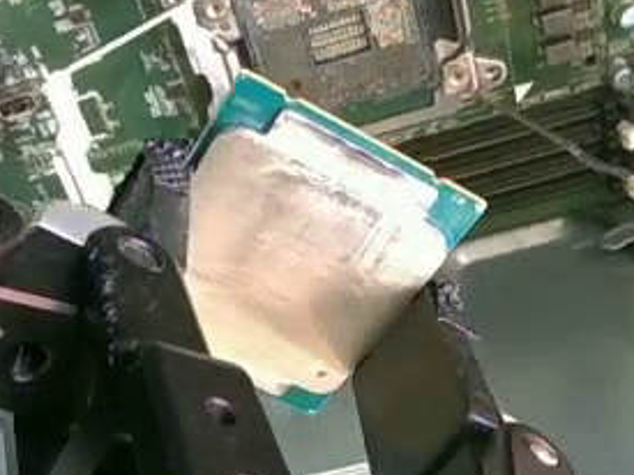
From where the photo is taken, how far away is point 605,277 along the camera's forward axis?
0.325 metres

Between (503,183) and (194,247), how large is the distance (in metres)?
0.217

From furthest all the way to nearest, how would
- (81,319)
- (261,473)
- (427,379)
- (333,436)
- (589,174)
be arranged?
(589,174) → (333,436) → (427,379) → (81,319) → (261,473)

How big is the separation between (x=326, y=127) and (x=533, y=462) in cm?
5.6

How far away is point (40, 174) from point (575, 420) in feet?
0.659

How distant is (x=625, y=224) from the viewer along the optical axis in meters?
0.338

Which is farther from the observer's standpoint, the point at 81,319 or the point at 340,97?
the point at 340,97

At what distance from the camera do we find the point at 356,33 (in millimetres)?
308

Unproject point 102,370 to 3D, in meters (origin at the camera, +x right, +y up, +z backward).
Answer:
(-0.023, -0.014, -0.095)

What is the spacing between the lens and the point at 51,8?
300 millimetres

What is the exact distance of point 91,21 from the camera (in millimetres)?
304

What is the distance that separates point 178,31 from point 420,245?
0.185m

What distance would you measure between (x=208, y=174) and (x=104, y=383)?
2.04 inches

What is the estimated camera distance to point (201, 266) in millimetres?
146

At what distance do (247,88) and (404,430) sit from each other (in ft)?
0.182

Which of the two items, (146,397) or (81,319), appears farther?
(81,319)

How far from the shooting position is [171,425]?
3.14 inches

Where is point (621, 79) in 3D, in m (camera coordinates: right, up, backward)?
(0.100, 0.052, -0.319)

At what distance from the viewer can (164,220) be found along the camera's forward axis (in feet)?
0.417

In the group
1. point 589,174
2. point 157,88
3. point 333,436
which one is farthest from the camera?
point 589,174

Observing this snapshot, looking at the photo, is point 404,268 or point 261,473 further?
point 404,268

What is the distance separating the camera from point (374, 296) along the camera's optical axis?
5.95 inches

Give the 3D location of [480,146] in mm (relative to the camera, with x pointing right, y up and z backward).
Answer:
(57, 31, -332)
